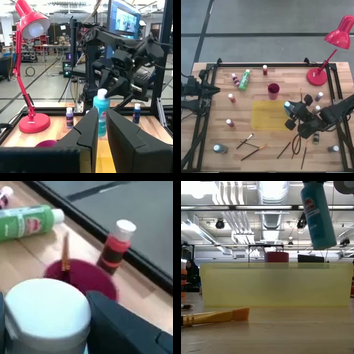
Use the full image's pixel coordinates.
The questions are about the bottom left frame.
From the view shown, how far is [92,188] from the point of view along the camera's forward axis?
2550mm

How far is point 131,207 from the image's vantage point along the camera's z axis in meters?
2.528

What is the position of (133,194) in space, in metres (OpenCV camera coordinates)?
(0.365, -0.590, 2.689)

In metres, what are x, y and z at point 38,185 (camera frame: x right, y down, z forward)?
(-0.101, -0.171, 0.659)

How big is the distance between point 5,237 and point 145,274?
24.2 centimetres

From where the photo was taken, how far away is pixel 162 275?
1.840ft

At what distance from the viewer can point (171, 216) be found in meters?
2.593

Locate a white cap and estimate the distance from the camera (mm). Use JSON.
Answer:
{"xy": [46, 315], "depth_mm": 92}

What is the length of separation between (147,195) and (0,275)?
7.987ft

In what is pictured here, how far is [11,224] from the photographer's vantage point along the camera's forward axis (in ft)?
1.625

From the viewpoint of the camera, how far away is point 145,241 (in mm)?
2250

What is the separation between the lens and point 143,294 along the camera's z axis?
536mm

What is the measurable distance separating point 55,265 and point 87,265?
1.36 inches

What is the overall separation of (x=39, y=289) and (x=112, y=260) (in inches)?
16.04

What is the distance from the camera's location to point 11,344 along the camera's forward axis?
0.299ft
